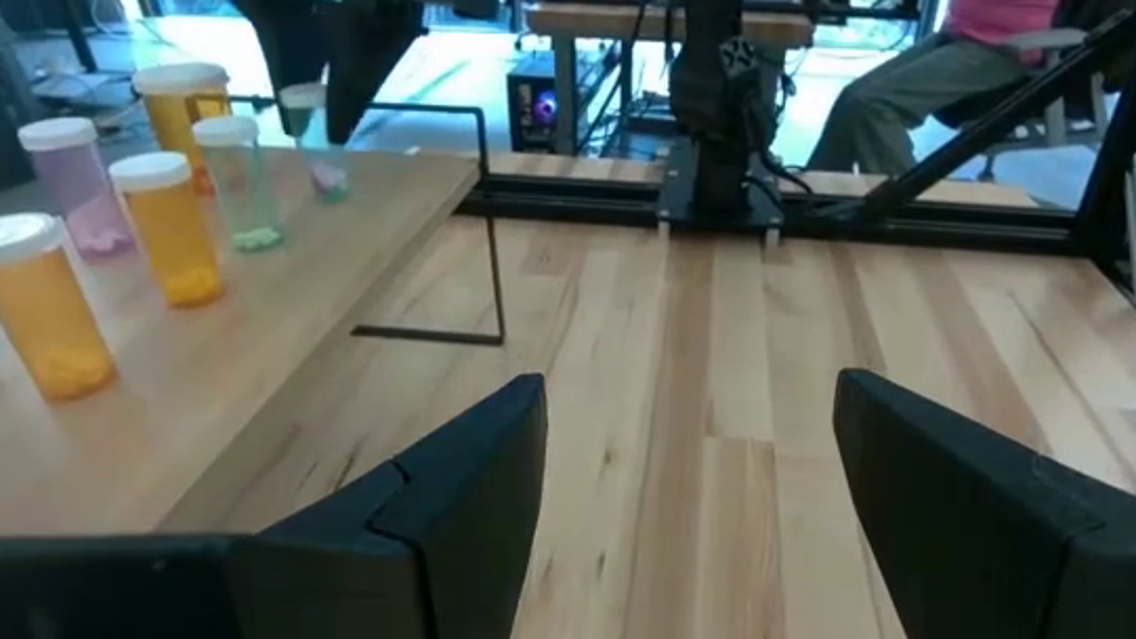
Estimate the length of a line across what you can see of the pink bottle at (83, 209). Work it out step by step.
Actual size ≈ 6.5 cm
Opposite edges: (53, 120), (100, 258)
Apparent size = √((100 − 53)² + (258 − 120)²) = 146 px
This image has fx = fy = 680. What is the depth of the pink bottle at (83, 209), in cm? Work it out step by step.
Distance from the camera = focal length × actual size ÷ apparent size = 680 × 6.5 ÷ 146 = 30.3 cm
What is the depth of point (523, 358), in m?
0.508
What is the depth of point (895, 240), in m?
0.675
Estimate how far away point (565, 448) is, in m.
0.428
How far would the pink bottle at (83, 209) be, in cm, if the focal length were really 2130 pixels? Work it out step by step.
Distance from the camera = focal length × actual size ÷ apparent size = 2130 × 6.5 ÷ 146 = 94.8 cm
